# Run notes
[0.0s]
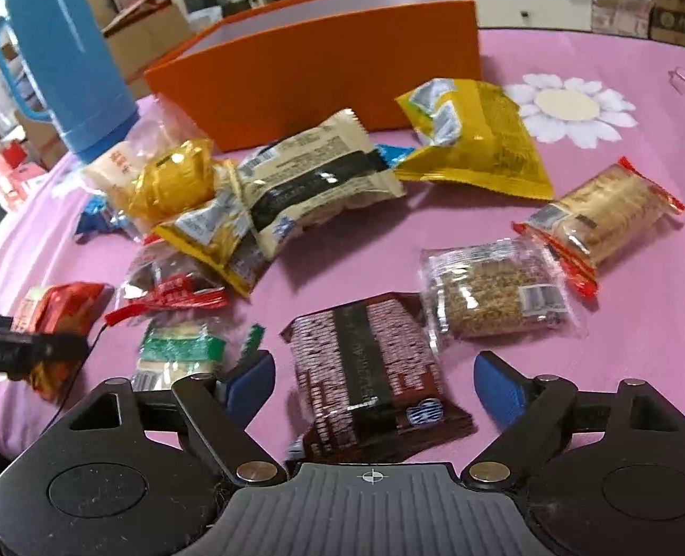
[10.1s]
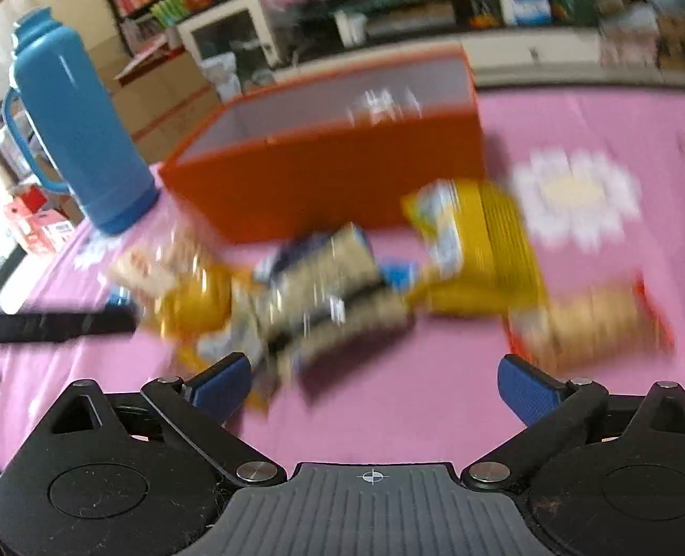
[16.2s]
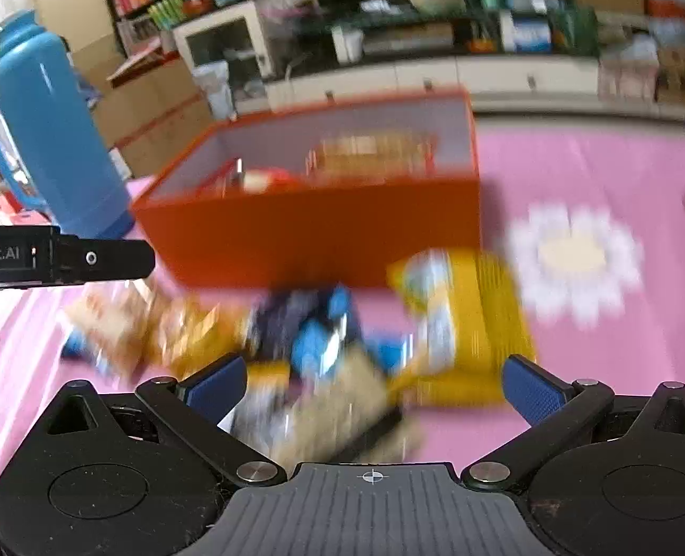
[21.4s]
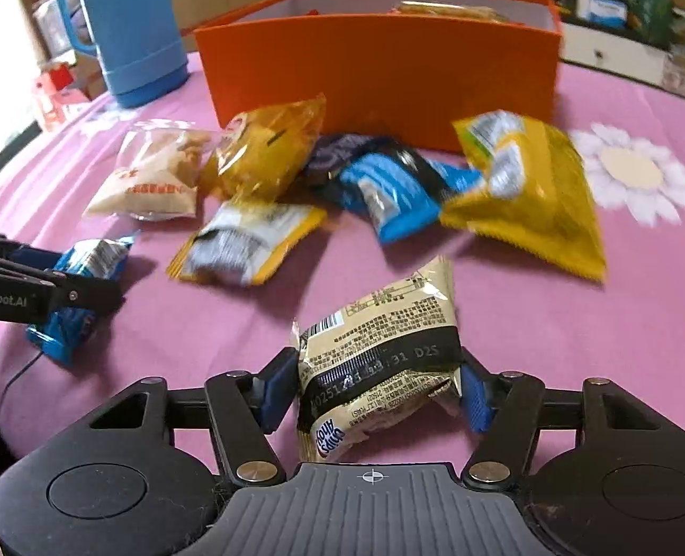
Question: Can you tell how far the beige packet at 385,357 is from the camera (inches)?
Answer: 4.6 in.

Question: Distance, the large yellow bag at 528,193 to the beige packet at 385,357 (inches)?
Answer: 4.6 in.

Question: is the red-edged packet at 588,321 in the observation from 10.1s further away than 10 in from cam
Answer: No.

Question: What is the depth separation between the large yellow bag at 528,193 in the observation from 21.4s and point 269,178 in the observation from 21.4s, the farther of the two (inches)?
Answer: 1.1 in.

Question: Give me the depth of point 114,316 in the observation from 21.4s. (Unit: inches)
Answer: 8.2 in.

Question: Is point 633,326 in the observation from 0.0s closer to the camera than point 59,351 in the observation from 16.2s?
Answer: Yes.

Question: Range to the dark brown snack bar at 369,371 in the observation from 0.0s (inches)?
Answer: 5.0 in.

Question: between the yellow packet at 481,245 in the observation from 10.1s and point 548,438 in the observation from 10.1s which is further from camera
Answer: The yellow packet at 481,245 in the observation from 10.1s.

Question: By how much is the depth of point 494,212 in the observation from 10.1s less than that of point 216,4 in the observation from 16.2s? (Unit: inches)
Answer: 46.1 in.

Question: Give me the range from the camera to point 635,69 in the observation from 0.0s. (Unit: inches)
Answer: 11.8 in.

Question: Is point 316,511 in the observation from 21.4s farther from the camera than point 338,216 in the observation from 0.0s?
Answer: No.

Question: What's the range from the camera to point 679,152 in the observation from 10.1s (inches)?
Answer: 11.1 in.

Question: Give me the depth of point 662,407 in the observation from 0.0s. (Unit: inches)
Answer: 2.5 in.

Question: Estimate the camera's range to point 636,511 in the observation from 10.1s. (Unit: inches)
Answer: 1.5 in.

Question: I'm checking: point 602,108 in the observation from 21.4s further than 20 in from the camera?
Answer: No.

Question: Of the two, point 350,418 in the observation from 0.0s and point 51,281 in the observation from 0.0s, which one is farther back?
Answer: Point 51,281 in the observation from 0.0s.

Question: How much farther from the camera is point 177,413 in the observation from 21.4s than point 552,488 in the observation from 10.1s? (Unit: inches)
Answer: 1.5 in.

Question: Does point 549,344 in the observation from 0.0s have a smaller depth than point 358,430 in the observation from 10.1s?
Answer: Yes.

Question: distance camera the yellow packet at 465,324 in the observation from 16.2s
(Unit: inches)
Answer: 8.4 in.

